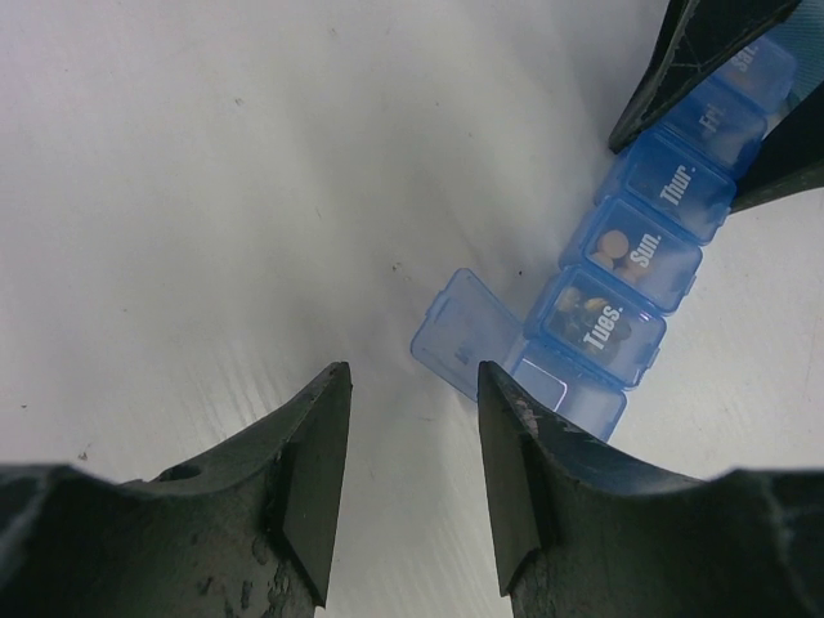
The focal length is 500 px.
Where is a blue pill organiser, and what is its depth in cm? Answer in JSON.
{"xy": [657, 170], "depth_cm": 17.3}
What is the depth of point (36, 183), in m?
0.165
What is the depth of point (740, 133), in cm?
17.5
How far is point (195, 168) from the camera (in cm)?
17.3
